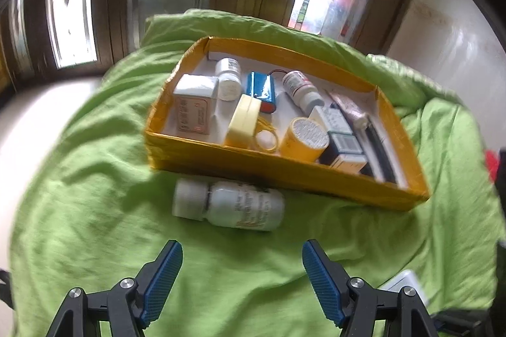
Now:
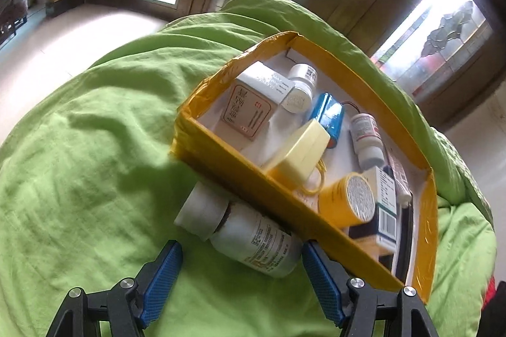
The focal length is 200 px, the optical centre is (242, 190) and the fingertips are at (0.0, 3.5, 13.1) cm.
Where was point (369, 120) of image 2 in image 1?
[296, 75]
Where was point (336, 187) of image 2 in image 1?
[287, 135]
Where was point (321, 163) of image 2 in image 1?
[267, 125]
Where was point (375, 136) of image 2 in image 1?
[306, 85]
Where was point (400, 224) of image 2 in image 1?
[368, 142]
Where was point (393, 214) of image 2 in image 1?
[349, 135]
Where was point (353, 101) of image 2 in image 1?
[279, 67]
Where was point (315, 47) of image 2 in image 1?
[228, 41]
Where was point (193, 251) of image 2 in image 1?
[198, 230]
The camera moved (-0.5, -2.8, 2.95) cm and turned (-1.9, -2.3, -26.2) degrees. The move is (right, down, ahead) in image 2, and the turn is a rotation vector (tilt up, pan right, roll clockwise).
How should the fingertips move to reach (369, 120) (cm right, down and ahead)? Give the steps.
Match in image 1: (296, 75)
Lens distortion: large, but it has little effect on this depth
Without the rotation = (296, 75) rotated by (1.9, 2.3, 26.2) degrees = (354, 103)
Disparity in y = 103 - 120 = -17 px
Pixels from centre = 103 - 190 = -87 px
Depth = (focal length * move down - pixels from centre * move ahead) / disparity = (200 * (-2.8) - (-87) * 2.95) / (-17) = (-560 - (-256.65)) / (-17) = -303.35 / (-17) = 17.8 cm
Right of the camera ≈ 14.0 cm
Down from the camera ≈ -7.7 cm
Offset = (right, down, depth) - fingertips = (14.0, -7.7, 17.8) - (0.0, 3.5, 13.1) = (14.0, -11.2, 4.7) cm
Between the fingers? no
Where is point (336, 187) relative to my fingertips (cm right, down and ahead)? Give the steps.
Match in image 1: (287, 135)
Lens distortion: small
Without the rotation = (287, 135) rotated by (1.9, 2.3, 26.2) degrees = (317, 155)
Disparity in y = 155 - 187 = -32 px
Pixels from centre = 155 - 190 = -35 px
Depth = (focal length * move down - pixels from centre * move ahead) / disparity = (200 * (-2.8) - (-35) * 2.95) / (-32) = (-560 - (-103.25)) / (-32) = -456.75 / (-32) = 14.3 cm
Right of the camera ≈ 7.4 cm
Down from the camera ≈ -0.2 cm
Offset = (right, down, depth) - fingertips = (7.4, -0.2, 14.3) - (0.0, 3.5, 13.1) = (7.4, -3.7, 1.2) cm
Between the fingers? no
